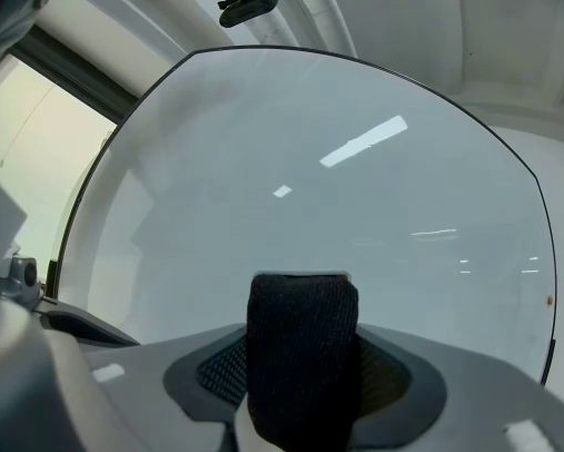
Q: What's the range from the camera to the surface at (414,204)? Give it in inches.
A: 6.8 in
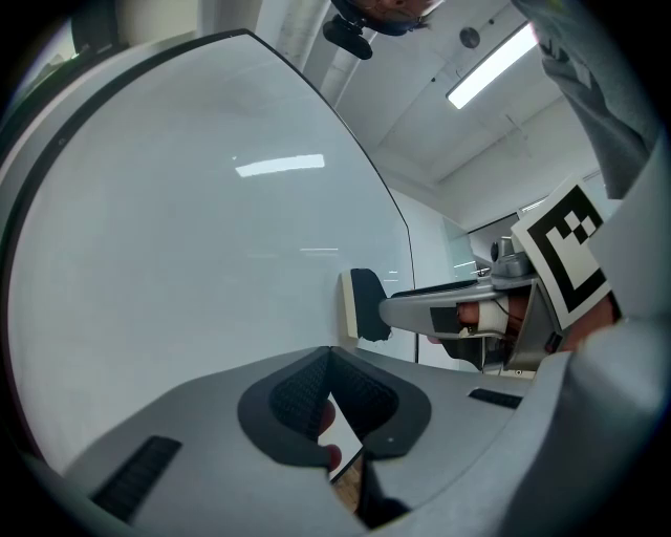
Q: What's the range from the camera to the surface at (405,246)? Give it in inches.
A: 33.1 in
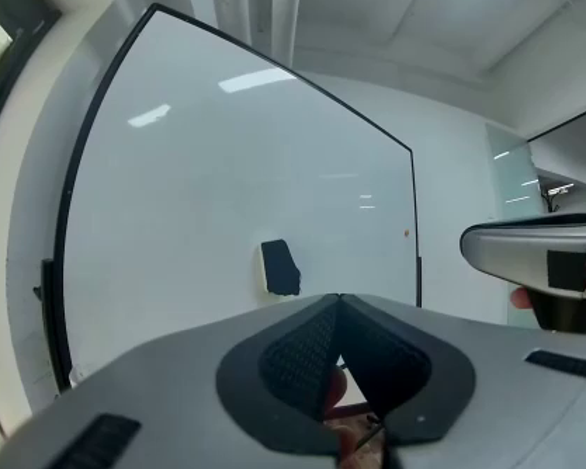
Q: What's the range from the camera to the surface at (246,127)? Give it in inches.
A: 17.9 in
